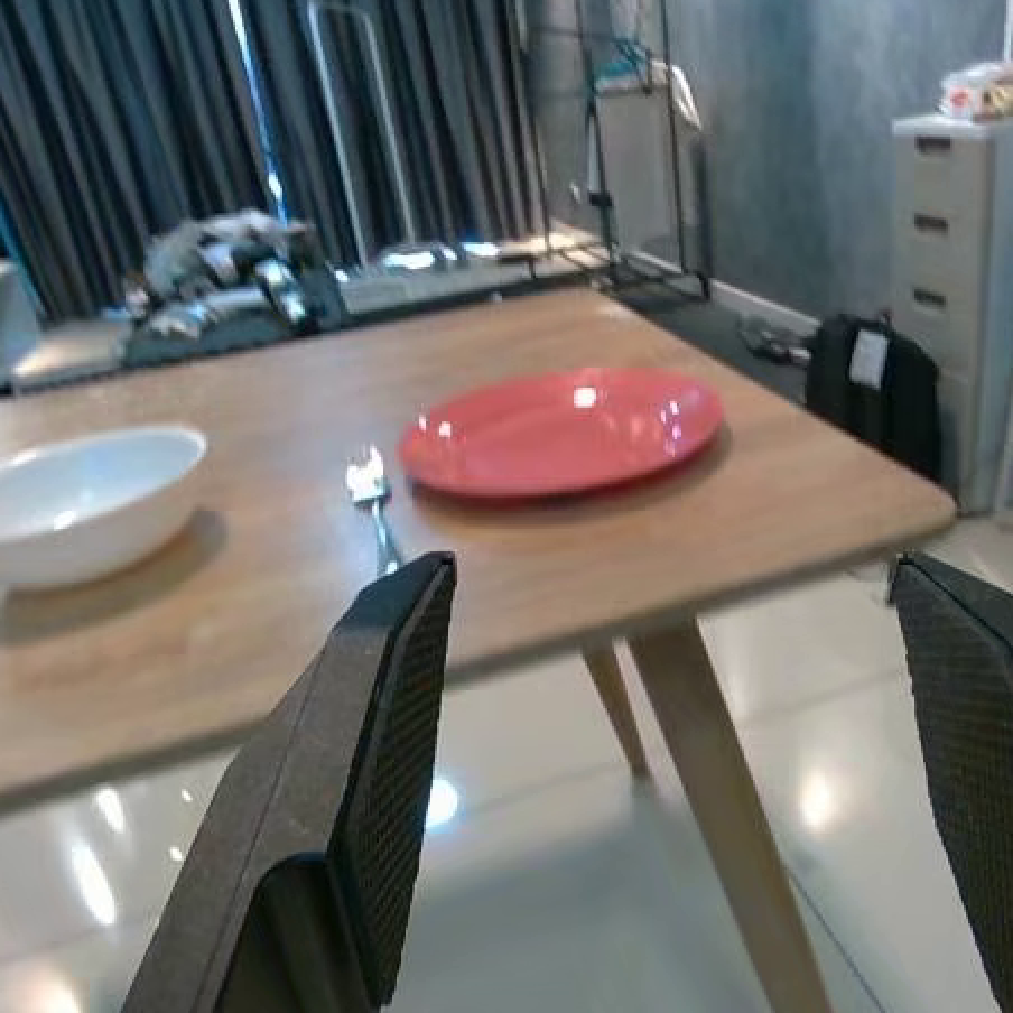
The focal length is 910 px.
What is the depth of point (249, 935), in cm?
5.6
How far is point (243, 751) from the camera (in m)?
0.070
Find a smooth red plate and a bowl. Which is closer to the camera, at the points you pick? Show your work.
Smooth red plate: at (496, 424), depth: about 58.2 cm
Bowl: at (122, 507), depth: about 44.3 cm
Compare the depths: 44.3 < 58.2
Answer: bowl
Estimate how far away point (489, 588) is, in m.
0.403
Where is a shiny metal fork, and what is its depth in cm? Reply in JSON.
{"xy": [366, 485], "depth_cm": 52.6}
